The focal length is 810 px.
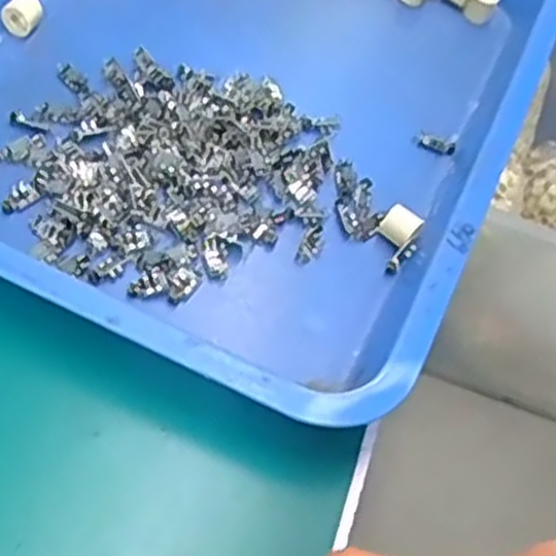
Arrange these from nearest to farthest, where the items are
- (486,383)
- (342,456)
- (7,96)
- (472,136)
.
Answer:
(342,456), (7,96), (472,136), (486,383)

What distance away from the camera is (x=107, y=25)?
1.820 ft

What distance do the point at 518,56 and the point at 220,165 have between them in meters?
0.23

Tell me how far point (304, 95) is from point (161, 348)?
0.758 feet

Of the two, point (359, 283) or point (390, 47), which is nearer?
point (359, 283)

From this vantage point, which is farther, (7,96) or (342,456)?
(7,96)

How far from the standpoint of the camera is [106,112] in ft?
1.62

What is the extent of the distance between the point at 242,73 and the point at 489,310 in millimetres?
784

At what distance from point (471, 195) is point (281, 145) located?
0.11 meters

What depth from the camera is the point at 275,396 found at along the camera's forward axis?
37.1 cm

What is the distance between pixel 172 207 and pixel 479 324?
0.88 metres

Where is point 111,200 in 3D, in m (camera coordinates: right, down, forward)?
(-0.092, -0.042, 0.452)

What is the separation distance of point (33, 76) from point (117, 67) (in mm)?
52

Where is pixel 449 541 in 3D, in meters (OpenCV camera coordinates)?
(0.234, 0.360, 1.096)

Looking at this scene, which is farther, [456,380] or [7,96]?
[456,380]

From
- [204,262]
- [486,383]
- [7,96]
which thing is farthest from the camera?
[486,383]

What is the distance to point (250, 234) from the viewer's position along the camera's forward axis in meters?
0.46

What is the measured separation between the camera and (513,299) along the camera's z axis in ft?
3.86

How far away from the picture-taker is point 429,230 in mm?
480

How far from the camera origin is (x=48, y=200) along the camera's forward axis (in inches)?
17.66

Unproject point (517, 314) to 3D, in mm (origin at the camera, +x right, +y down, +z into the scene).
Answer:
(340, 57, 1205)

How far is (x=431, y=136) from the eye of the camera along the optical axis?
0.55 metres

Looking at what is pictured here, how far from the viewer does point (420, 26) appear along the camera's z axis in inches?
24.71
